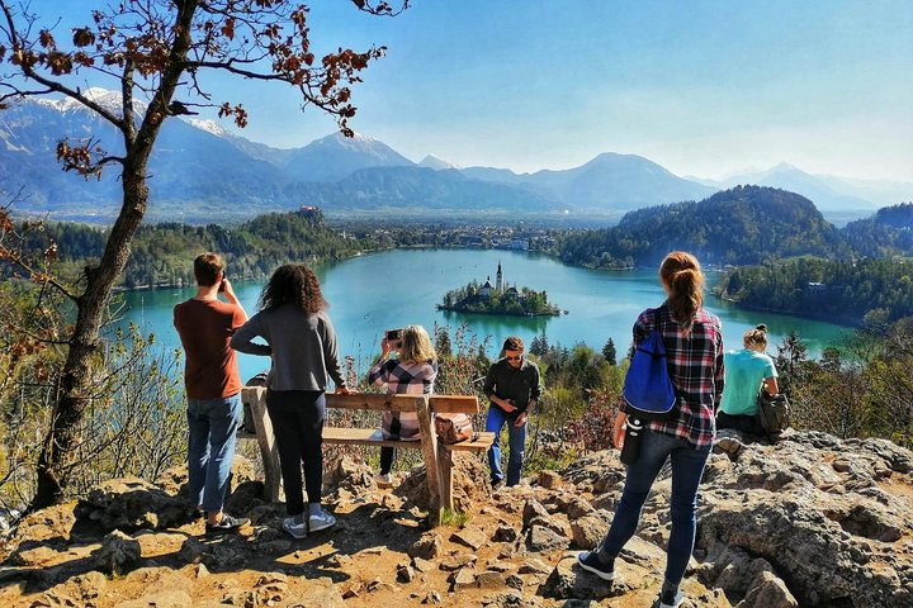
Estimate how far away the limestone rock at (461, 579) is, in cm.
300.3
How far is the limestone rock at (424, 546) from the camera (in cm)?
337.1
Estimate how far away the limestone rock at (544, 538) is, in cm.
344.3
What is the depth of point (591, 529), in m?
3.365
